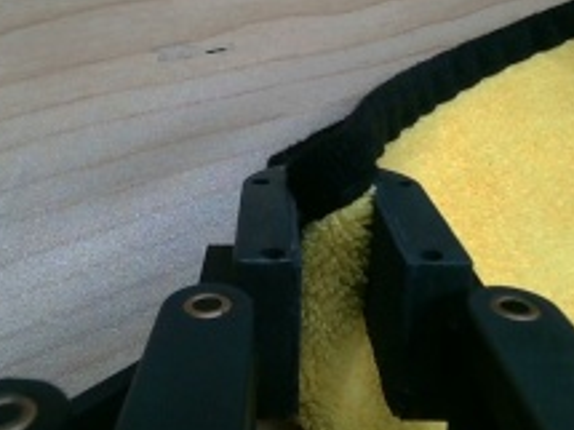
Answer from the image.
<question>How much is the distance from the surface at 12,105 to the surface at 396,321, in inches? Round it. Number only.</question>
<answer>3</answer>
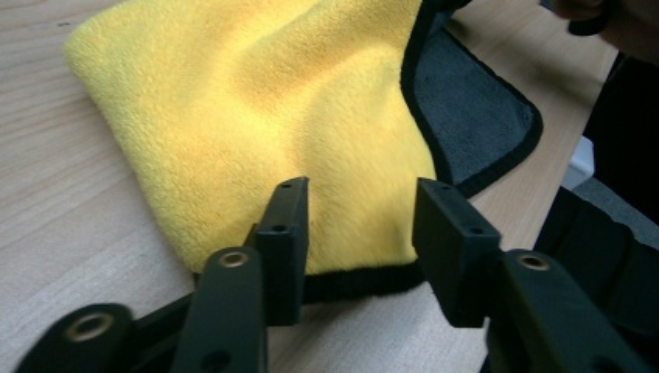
<question>How much is the distance from the surface at 331,30 to the surface at 193,135, in inches? Round it. Number only.</question>
<answer>3</answer>
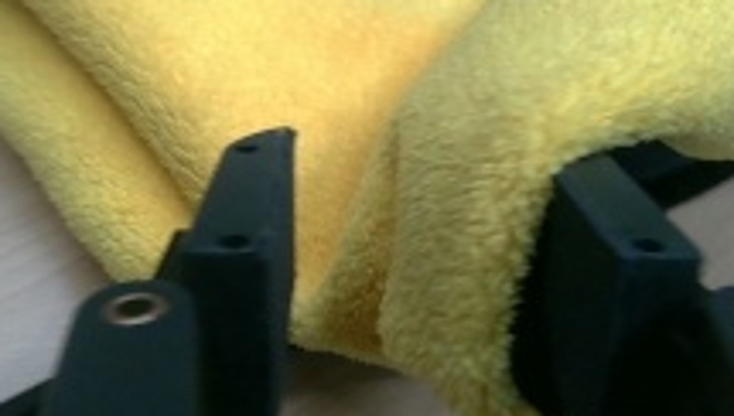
<question>How much is the distance from the surface at 42,369 to the surface at 650,298, in inches? Round it. Number only.</question>
<answer>4</answer>
